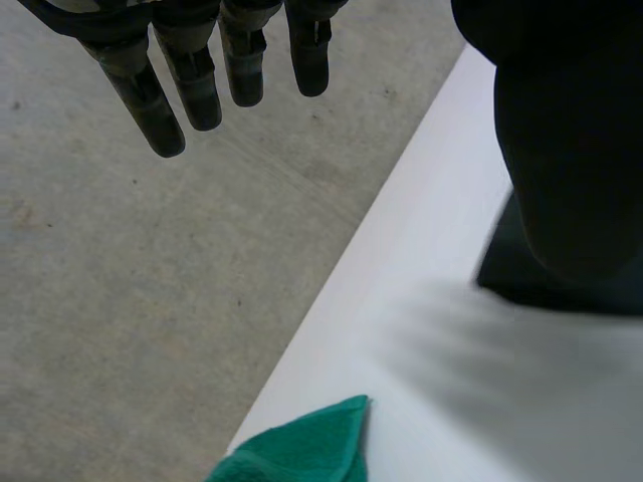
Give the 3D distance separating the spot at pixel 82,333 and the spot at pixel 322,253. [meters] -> 0.358 m.
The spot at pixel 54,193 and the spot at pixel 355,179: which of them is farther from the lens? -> The spot at pixel 355,179.
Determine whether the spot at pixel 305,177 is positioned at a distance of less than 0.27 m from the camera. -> No.
